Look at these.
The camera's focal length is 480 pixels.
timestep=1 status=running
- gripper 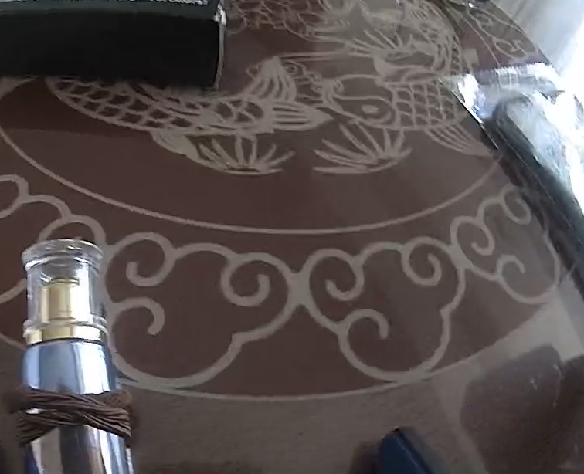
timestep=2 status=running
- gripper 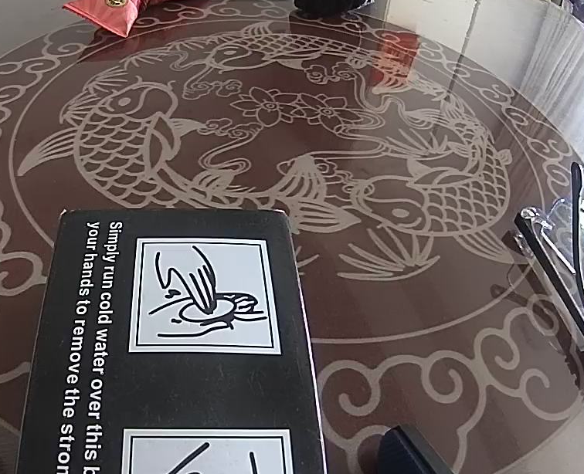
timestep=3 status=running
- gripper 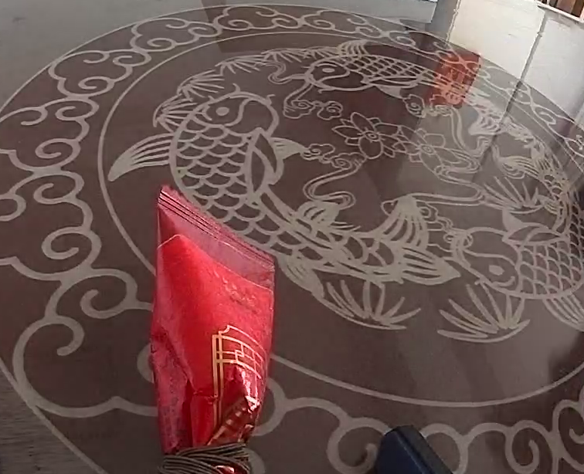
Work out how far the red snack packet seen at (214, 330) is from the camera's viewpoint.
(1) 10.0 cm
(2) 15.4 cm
1

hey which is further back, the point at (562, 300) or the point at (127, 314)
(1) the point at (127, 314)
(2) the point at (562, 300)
2

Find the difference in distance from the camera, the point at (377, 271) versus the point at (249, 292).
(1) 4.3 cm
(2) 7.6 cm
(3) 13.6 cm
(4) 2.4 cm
1

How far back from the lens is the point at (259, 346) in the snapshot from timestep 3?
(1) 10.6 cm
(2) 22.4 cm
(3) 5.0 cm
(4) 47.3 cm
1

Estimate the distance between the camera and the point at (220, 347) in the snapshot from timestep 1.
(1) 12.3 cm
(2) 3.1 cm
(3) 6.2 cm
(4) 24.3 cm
1

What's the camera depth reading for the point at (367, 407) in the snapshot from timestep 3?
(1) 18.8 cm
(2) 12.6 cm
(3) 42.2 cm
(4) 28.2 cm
2

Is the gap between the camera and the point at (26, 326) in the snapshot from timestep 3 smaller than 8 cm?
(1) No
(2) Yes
1

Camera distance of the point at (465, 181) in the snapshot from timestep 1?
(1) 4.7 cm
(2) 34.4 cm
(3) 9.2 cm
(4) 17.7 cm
4

